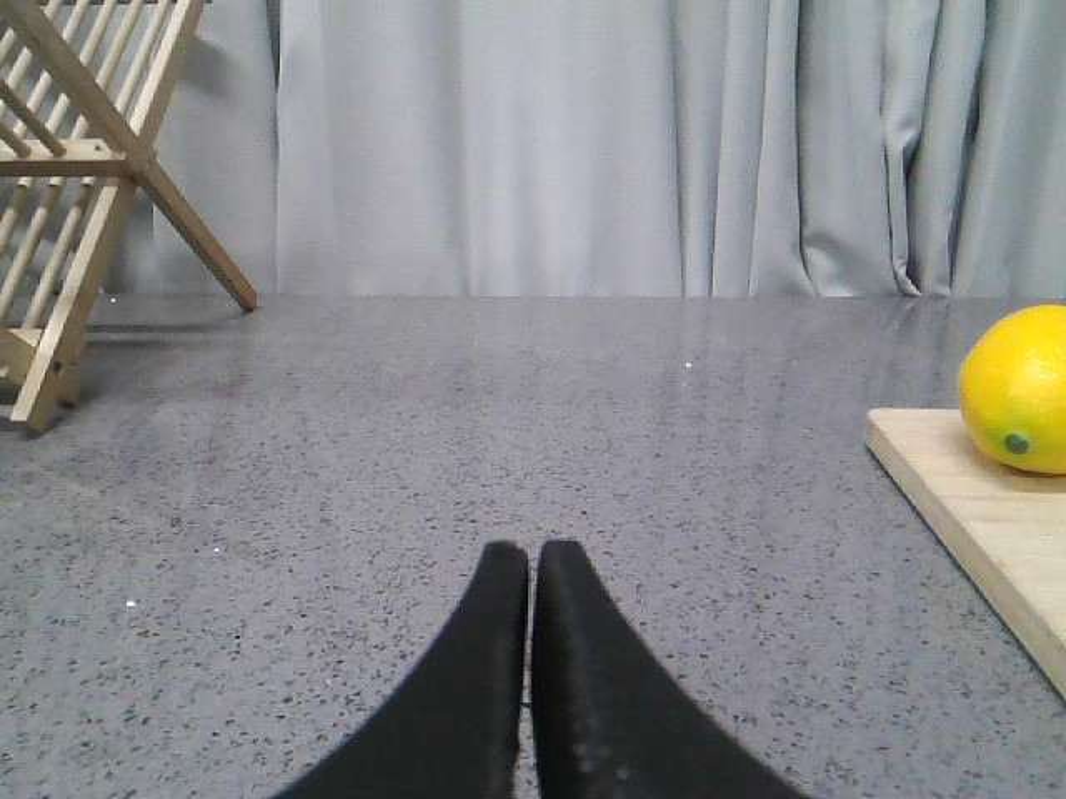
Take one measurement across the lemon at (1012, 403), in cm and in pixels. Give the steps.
True size ≈ 6.7 cm
Opposite edges: (1012, 313), (1012, 466)
Apparent size = 466 − 313 = 153 px
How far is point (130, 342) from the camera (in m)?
0.608
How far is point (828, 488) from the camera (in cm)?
37.0
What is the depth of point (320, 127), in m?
0.691
